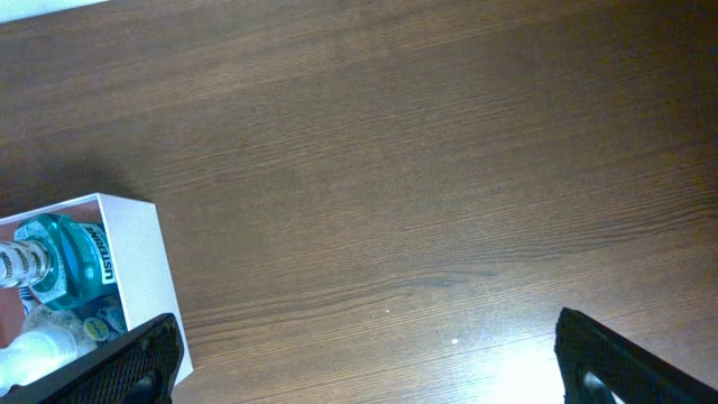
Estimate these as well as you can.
[request] Which way is the teal mouthwash bottle seen at 56,262 from the fingertips, left or right, and how far?
(1) left by 23 cm
(2) right by 23 cm
[reply] 1
[request] How much more forward travel do the fingers need to be level with the teal mouthwash bottle seen at 56,262?
(1) 7 cm
(2) 34 cm
(3) 73 cm
(4) 16 cm
[reply] 4
